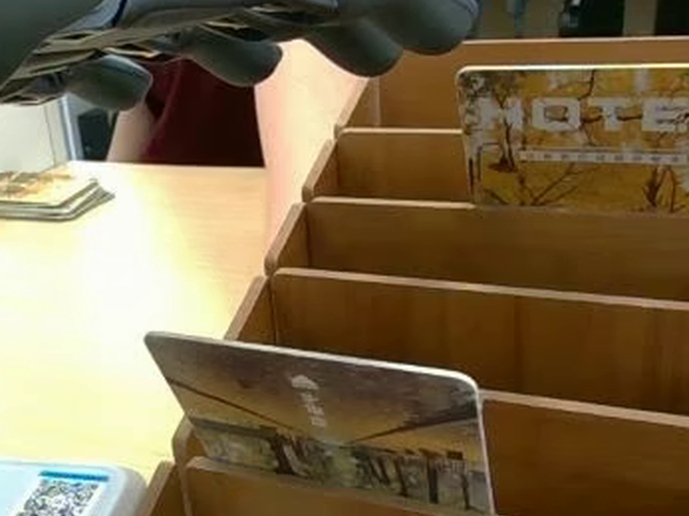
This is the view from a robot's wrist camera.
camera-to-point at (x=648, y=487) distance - 143 mm
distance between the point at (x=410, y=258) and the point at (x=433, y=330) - 22 mm
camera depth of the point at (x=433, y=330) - 167 mm
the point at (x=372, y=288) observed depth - 167 mm
